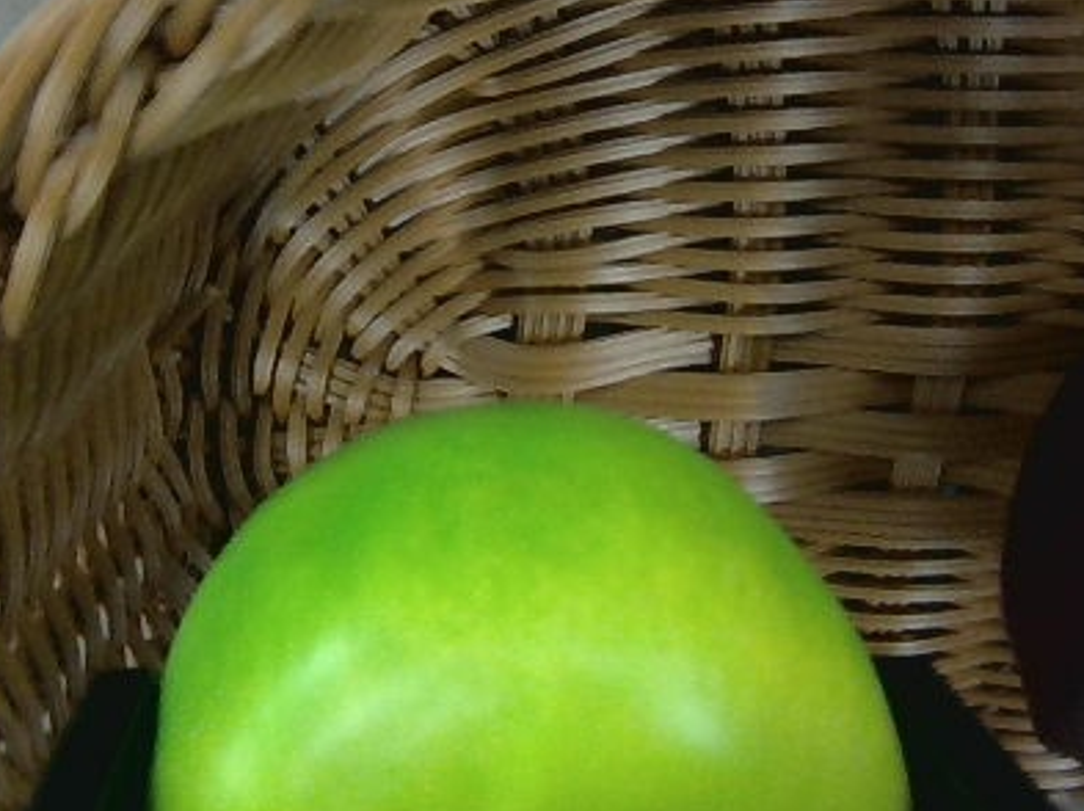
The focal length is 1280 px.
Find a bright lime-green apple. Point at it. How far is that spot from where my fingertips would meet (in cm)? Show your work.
Where the fingertips would meet: pixel (505, 713), depth ≈ 16.0 cm
Bright lime-green apple: pixel (508, 657), depth ≈ 11.4 cm
Forward = object depth - fingertip depth = 11.4 - 16.0 = -4.6 cm
Right of the fingertips ≈ -0.3 cm
Down from the fingertips ≈ -2.2 cm
Distance = sqrt(forward^2 + right^2 + down^2) = sqrt((-4.6)^2 + (-0.3)^2 + (-2.2)^2) = 5.1 cm
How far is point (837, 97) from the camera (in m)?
0.189
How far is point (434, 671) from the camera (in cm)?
11.4
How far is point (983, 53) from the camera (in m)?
0.185
